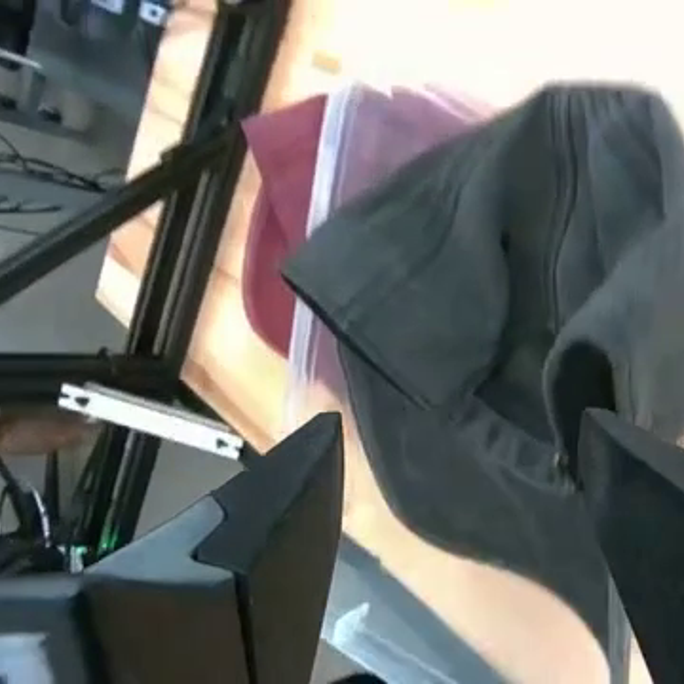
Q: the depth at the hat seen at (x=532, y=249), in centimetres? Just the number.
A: 24.4
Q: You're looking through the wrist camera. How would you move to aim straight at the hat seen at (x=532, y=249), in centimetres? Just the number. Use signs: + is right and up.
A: (3.5, 0.4)
